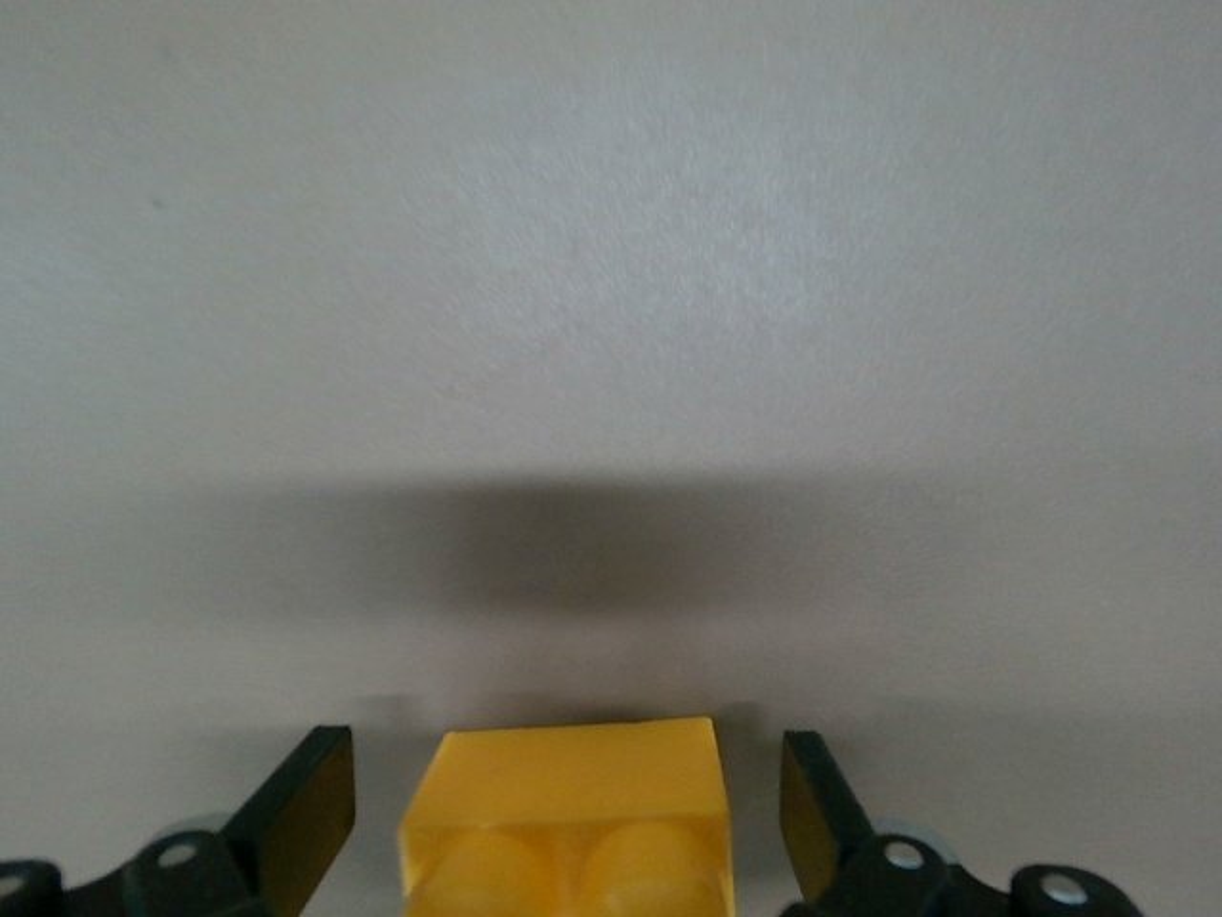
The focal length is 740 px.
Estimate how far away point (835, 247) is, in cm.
15.8
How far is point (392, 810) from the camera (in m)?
0.172
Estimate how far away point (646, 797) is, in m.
0.137
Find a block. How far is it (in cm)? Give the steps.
Location: (558, 820)
Edge pixels: (403, 817), (728, 817)
Apparent size = 728 − 403 = 325 px
Physical size ≈ 5.9 cm
Depth = focal length × physical size / apparent size = 740 × 5.9 / 325 = 13.4 cm
